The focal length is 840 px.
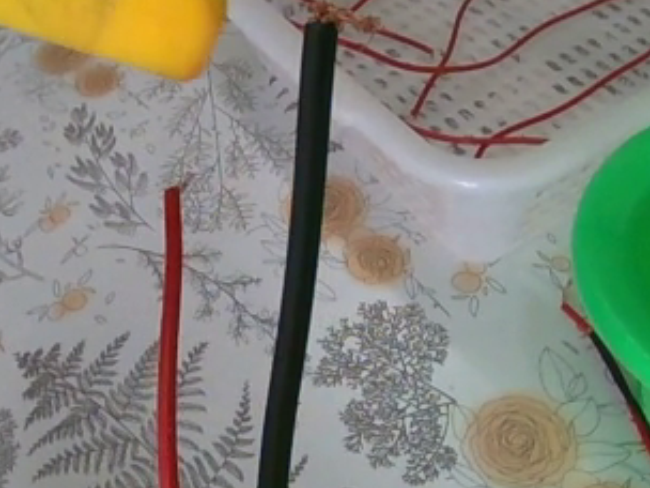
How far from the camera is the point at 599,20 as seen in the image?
46.8 centimetres

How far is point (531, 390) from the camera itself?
0.342 m

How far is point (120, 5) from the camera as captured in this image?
0.136 metres

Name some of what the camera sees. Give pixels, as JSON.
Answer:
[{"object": "red cable", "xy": [169, 358]}, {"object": "thin black cable", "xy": [296, 272]}]

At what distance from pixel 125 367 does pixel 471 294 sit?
0.157 meters

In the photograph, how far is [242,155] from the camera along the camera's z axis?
1.445 feet

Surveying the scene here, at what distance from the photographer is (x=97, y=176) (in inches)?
17.42

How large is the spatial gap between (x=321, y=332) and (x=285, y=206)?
7.7 centimetres

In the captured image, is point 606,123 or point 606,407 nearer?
point 606,123

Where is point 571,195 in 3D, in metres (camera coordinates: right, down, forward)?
(0.086, -0.017, 0.300)

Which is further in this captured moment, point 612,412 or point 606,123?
point 612,412

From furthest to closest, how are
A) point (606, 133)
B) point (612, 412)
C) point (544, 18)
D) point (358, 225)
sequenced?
point (544, 18)
point (358, 225)
point (612, 412)
point (606, 133)

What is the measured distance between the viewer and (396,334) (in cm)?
36.4

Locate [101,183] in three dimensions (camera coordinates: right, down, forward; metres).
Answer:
(-0.119, -0.032, 0.439)

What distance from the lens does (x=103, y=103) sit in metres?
0.479

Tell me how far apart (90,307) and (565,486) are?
22.2cm

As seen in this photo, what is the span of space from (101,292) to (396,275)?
14.0cm

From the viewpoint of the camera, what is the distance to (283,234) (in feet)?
1.330
